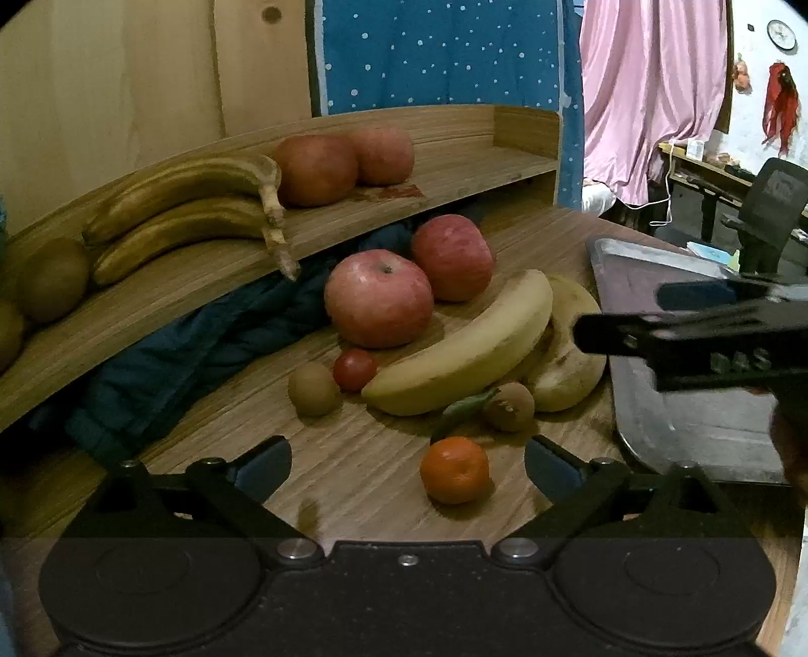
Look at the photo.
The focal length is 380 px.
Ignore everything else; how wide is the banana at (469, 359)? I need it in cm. Roughly 2.9 cm.
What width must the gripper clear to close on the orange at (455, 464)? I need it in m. roughly 0.029 m
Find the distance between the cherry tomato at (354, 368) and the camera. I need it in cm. 20.6 cm.
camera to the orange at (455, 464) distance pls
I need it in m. 0.149 m, roughly.
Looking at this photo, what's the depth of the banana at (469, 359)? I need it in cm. 17.3 cm from the camera.
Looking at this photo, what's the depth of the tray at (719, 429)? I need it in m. 0.172 m from the camera.
